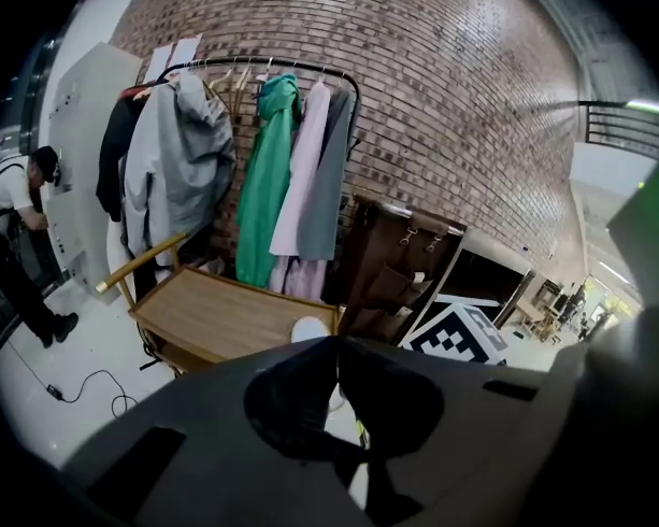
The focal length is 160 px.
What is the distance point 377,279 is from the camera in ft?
1.705

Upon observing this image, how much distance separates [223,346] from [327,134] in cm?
65.9

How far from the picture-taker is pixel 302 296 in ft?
2.213

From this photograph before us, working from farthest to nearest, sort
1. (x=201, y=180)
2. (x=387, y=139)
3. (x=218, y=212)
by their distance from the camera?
(x=218, y=212) → (x=387, y=139) → (x=201, y=180)

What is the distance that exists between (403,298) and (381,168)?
699 mm

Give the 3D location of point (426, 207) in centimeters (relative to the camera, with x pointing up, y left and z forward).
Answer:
(36.3, -61.8, 90.9)

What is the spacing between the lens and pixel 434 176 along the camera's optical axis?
0.814 m

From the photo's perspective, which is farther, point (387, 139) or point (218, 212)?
point (218, 212)

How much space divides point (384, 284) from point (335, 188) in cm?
34.1

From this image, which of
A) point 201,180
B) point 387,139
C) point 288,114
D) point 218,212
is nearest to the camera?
point 288,114

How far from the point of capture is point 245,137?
2.174ft

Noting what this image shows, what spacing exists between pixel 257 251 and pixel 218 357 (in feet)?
1.103

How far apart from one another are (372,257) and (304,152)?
1.253 ft

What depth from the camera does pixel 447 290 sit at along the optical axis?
2.203 ft

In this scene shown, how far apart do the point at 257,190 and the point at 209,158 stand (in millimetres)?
480

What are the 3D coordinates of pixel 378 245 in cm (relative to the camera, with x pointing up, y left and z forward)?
(5.8, -16.0, 50.9)

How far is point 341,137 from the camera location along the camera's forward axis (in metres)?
0.362

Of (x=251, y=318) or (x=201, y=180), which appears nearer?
(x=251, y=318)

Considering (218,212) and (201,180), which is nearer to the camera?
(201,180)

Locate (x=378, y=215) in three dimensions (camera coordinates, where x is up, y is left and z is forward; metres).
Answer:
(0.150, -0.154, 0.480)

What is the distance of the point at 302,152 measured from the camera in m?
0.389

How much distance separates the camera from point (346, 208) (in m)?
0.895

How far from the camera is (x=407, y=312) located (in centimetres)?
59.4
